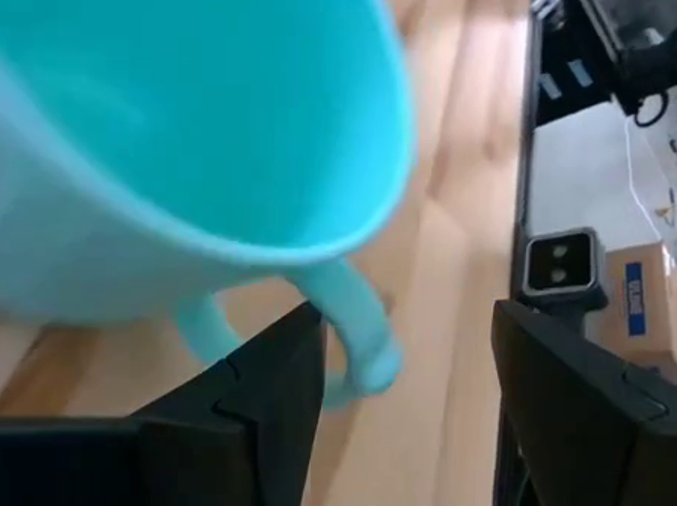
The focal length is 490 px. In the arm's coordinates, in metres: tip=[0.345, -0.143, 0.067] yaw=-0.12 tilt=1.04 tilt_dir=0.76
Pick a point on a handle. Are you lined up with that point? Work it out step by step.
Handle: pixel (201, 324)
Spot straight below the gripper: (220, 360)
Offset right in the image ≈ -0.011 m
Offset up in the image ≈ 0.010 m
Image right, in the arm's axes = (cos(yaw), sin(yaw)) = (cos(-0.12), sin(-0.12)) = (0.993, -0.120)
Image up, in the arm's axes = (-sin(yaw), cos(yaw)) = (0.120, 0.993)
Move = offset right * image right + offset up * image up = -0.011 * (0.993, -0.120) + 0.010 * (0.120, 0.993) = (-0.010, 0.011) m
Goal = tip + move = (0.345, -0.143) + (-0.010, 0.011) = (0.335, -0.132) m
Distance to move = sqrt((-0.010)^2 + 0.011^2) = 0.015 m
Lined up (within 0.02 m)? 0.015 < 0.02, so yes
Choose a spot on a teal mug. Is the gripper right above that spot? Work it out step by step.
Teal mug: pixel (151, 131)
Spot straight below the gripper: (220, 360)
Offset right in the image ≈ -0.039 m
Offset up in the image ≈ 0.066 m
Image right, in the arm's axes = (cos(yaw), sin(yaw)) = (cos(-0.12), sin(-0.12)) = (0.993, -0.120)
Image up, in the arm's axes = (-sin(yaw), cos(yaw)) = (0.120, 0.993)
Move = offset right * image right + offset up * image up = -0.039 * (0.993, -0.120) + 0.066 * (0.120, 0.993) = (-0.031, 0.070) m
Goal = tip + move = (0.345, -0.143) + (-0.031, 0.070) = (0.314, -0.073) m
Distance to move = sqrt((-0.031)^2 + 0.070^2) = 0.077 m
Lined up (within 0.02 m)? 0.077 >= 0.02, so no
